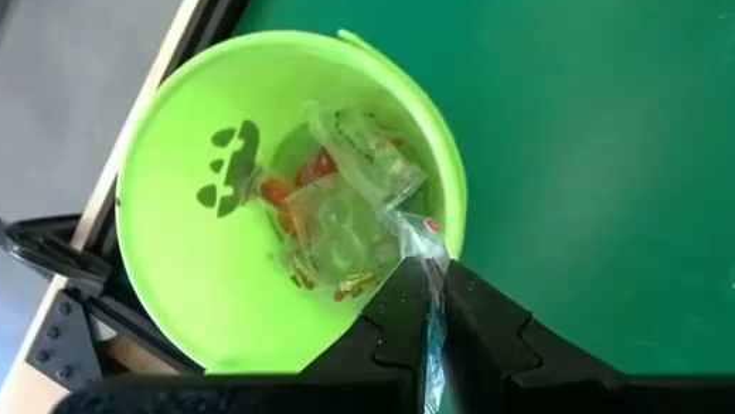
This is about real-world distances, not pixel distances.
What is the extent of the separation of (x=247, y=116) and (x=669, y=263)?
262 millimetres

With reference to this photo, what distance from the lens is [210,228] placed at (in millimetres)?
258

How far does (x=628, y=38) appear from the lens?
0.260 m

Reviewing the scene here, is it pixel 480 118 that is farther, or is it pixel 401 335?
pixel 480 118

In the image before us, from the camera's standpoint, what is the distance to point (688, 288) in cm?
26.7

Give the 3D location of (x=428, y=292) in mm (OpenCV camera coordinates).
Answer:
(12, 16, 86)

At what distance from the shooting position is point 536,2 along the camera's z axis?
26.8 cm

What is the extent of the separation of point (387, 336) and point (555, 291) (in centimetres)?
24.7

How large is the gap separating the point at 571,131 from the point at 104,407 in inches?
11.15

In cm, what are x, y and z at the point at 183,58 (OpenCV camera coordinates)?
(-11.9, -9.6, 30.0)

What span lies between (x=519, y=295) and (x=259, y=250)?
0.165 m

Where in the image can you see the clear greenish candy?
[421,258]

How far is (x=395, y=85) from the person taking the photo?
176mm

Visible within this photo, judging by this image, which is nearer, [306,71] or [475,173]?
[306,71]

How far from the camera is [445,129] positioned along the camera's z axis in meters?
0.183

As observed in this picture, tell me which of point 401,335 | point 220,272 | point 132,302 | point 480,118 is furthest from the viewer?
point 132,302

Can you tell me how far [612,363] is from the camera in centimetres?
28.1

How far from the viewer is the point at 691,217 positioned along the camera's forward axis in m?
0.263
